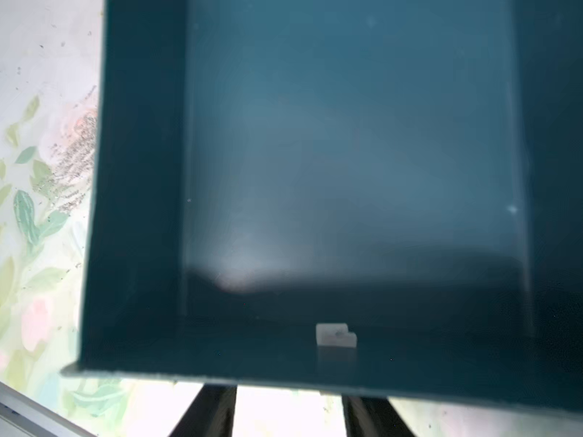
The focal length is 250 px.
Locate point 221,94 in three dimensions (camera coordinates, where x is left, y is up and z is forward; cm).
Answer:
(3.9, 6.4, 13.6)

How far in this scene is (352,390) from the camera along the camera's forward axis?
7.1 cm

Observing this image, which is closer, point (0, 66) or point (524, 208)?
point (524, 208)

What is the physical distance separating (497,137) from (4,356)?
41.2 centimetres

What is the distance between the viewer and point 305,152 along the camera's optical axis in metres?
0.130

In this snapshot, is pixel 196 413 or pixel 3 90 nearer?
pixel 196 413

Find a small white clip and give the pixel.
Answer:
(336,334)

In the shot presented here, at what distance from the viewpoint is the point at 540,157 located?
11.5 centimetres

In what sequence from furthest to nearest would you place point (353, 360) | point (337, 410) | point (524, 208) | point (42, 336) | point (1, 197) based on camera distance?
point (1, 197) > point (42, 336) > point (337, 410) > point (524, 208) > point (353, 360)

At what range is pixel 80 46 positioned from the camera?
27.9 centimetres

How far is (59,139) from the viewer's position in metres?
0.256

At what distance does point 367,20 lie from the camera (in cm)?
13.6

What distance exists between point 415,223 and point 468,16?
0.102 meters

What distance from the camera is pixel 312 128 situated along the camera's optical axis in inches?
5.14

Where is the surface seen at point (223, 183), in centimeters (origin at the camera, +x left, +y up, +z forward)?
(3.7, 1.8, 13.2)

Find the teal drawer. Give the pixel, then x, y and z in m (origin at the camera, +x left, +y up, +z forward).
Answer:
[344,152], at (-0.027, 0.031, 0.128)

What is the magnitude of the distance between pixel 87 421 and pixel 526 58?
370mm

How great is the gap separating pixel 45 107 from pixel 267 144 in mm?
309

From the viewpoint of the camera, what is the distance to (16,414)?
0.203m
